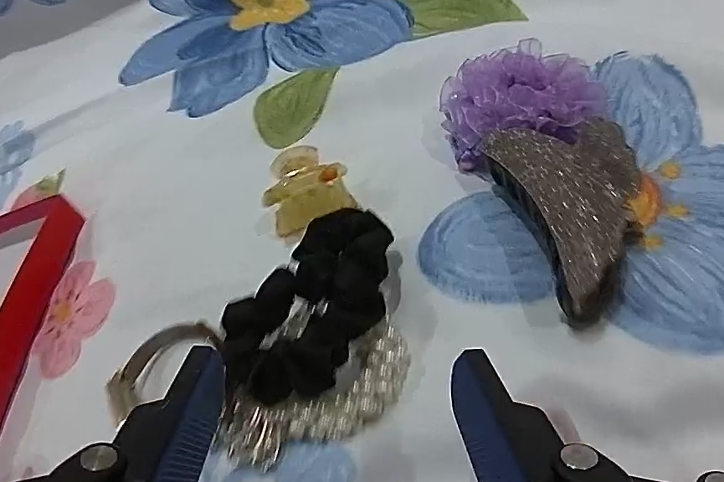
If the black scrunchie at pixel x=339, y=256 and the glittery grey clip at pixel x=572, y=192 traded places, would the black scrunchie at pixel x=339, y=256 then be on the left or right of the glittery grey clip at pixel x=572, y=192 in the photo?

Right

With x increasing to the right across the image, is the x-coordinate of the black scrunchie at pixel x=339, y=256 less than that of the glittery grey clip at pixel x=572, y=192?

Yes

